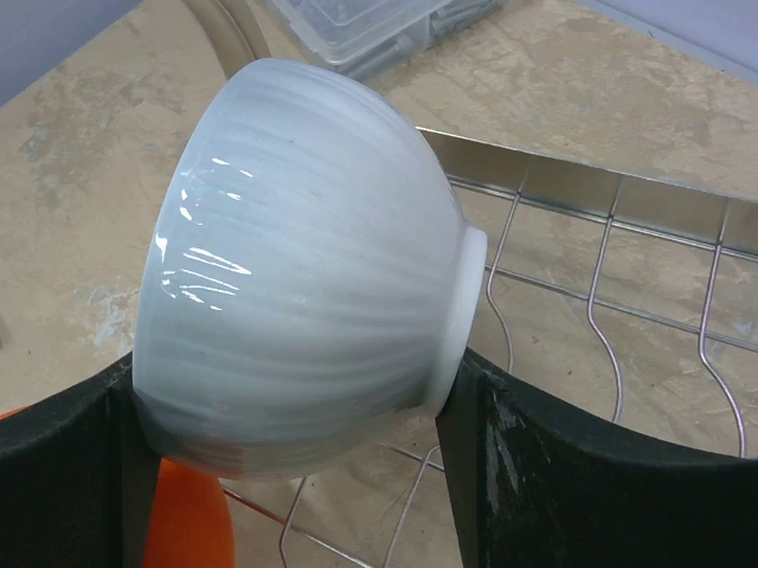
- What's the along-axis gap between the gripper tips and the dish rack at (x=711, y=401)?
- 1.8 cm.
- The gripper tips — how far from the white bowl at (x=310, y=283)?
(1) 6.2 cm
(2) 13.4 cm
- 1
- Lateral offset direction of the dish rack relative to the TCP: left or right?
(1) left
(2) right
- 2
